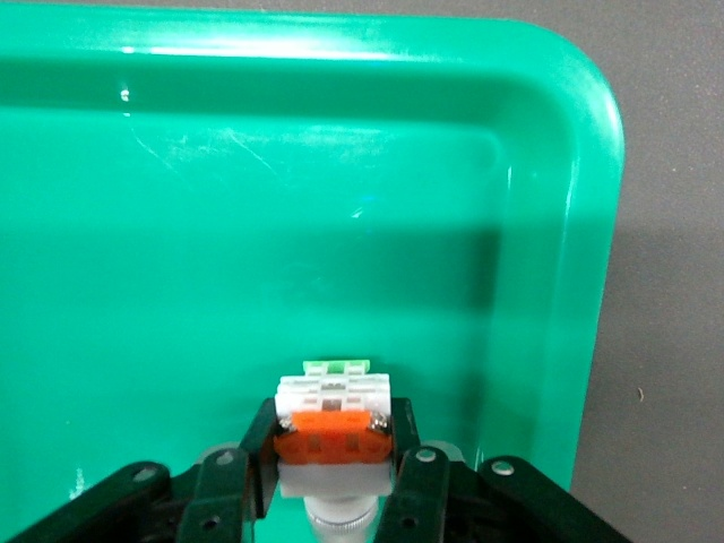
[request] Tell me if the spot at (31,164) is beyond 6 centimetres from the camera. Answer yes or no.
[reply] yes
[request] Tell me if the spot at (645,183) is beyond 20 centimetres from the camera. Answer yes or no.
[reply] no
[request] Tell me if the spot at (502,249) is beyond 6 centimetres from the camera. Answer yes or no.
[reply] yes
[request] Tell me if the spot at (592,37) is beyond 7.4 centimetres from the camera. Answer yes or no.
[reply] yes
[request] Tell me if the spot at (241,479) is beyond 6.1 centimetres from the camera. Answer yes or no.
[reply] yes
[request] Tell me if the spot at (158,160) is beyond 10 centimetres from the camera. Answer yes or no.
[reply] yes
